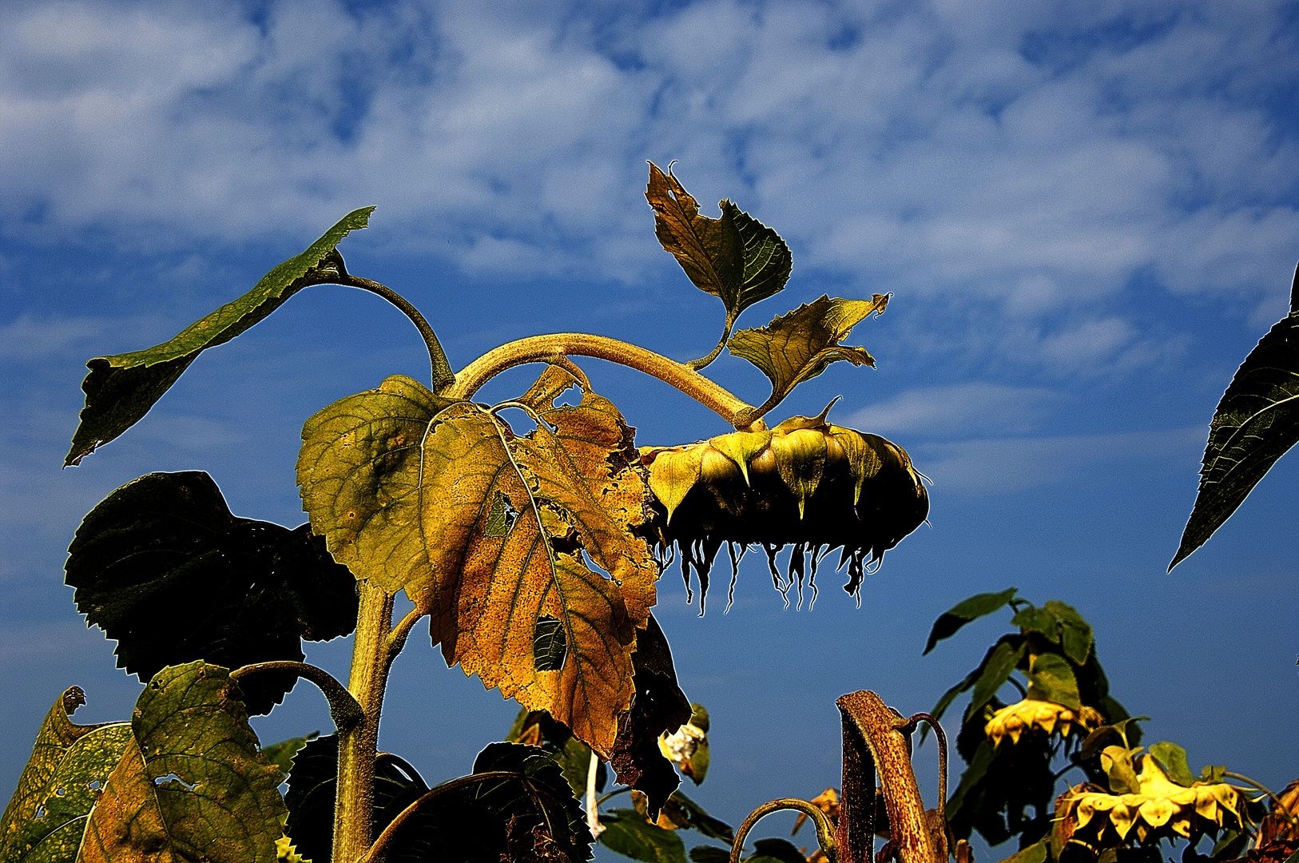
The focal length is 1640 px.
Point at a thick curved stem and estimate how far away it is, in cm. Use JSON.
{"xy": [597, 351], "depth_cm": 110.0}
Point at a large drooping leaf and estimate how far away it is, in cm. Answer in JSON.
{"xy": [495, 534], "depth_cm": 95.6}
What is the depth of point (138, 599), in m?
1.155
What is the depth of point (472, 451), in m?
0.976
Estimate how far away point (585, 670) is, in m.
0.934
